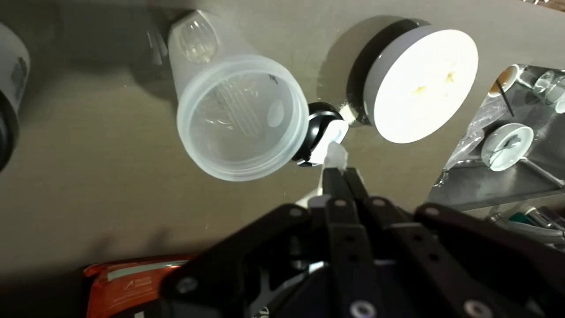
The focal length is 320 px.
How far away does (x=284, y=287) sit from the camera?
11.6 centimetres

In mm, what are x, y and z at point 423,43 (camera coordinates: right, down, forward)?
(167, -140, 390)

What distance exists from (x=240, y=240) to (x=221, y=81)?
115 millimetres

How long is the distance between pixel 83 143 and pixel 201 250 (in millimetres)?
267

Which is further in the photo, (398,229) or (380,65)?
(380,65)

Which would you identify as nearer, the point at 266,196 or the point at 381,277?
the point at 381,277

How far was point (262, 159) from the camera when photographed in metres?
0.255

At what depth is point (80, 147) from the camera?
0.374 m

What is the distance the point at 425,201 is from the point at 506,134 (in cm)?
42.5

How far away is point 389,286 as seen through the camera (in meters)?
0.087

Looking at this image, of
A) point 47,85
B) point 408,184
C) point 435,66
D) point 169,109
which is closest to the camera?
point 47,85

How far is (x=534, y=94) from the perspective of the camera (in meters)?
0.925

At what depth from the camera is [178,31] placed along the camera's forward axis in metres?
0.317

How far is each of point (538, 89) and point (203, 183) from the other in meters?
0.915

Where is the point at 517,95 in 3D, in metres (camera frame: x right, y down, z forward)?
(0.633, -0.174, 0.883)

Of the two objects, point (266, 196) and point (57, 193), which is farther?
point (266, 196)

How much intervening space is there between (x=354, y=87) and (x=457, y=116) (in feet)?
0.850

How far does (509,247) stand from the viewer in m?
0.100

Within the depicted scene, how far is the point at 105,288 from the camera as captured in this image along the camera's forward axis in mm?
455

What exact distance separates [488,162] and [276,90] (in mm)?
1007

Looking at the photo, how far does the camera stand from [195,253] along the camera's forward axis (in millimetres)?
551

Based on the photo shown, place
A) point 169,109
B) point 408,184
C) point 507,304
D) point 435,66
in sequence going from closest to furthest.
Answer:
1. point 507,304
2. point 169,109
3. point 435,66
4. point 408,184

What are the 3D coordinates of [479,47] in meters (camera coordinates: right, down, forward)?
(0.312, -0.179, 0.520)
